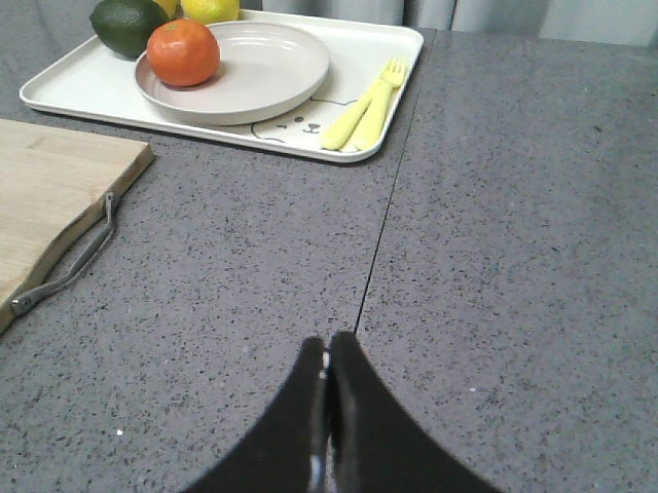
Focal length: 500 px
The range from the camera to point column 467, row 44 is 61.0cm.
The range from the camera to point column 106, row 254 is 37.6cm.
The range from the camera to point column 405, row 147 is 46.5cm.
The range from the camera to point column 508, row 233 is 38.4cm.
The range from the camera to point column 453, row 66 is 57.2cm.
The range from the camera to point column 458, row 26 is 64.4cm.
